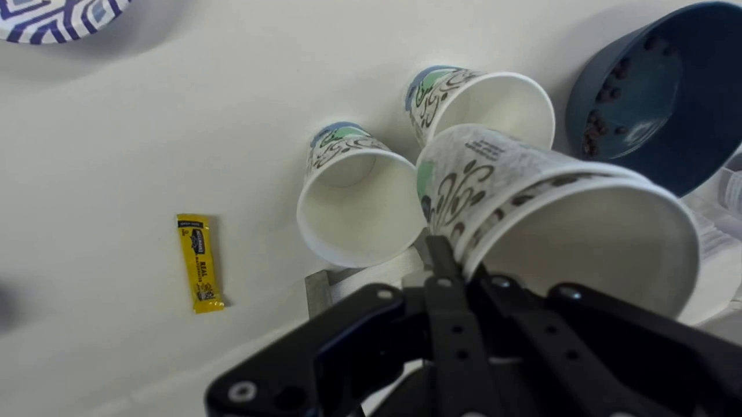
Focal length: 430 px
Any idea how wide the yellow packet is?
Around 2.7cm across.
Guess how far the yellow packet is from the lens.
Its depth is about 38.7cm.
